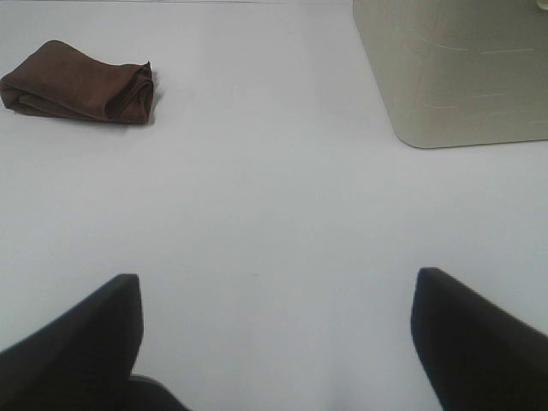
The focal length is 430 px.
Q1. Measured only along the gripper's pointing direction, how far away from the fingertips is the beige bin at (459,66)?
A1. Roughly 283 millimetres ahead of the tips.

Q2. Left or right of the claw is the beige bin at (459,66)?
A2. Pretty sure it's right.

